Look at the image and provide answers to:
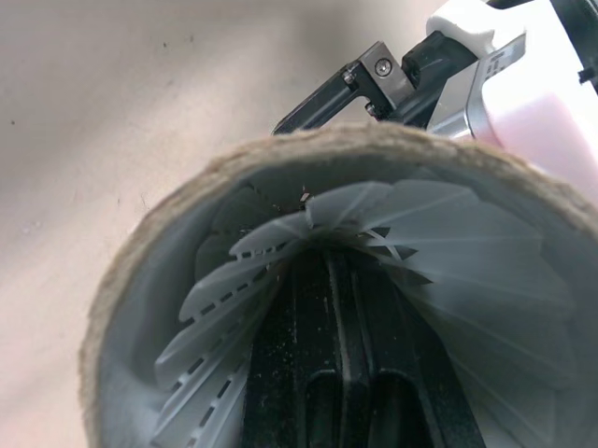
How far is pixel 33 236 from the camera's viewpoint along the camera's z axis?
0.13 meters

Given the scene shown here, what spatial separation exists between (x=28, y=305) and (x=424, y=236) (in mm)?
136

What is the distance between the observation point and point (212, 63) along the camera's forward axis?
159mm

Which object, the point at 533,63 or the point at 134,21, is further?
the point at 134,21

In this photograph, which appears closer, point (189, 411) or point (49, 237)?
point (189, 411)

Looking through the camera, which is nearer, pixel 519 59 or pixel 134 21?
pixel 519 59

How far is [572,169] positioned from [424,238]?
0.102 ft

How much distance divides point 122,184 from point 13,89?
4.9 centimetres

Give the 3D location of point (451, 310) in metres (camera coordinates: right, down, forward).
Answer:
(0.031, 0.018, 0.075)

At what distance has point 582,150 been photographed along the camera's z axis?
6.8 cm

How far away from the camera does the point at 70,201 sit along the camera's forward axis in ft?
0.44

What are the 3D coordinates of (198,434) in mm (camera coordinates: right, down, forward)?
(-17, 35, 61)

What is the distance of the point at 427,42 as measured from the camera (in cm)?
11.6

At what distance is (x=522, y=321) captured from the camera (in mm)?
63

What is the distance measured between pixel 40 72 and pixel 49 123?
0.02 m

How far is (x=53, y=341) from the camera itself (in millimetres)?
130

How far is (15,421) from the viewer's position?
0.12 m
